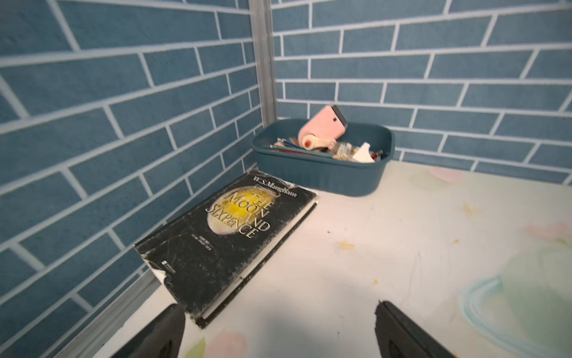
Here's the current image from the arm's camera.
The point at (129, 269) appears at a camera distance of 29.1cm.
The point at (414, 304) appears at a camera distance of 19.9cm.
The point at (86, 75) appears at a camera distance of 20.9cm.
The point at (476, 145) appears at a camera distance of 37.3cm.
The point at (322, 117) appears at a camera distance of 37.9cm.
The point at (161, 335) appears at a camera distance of 6.8cm.
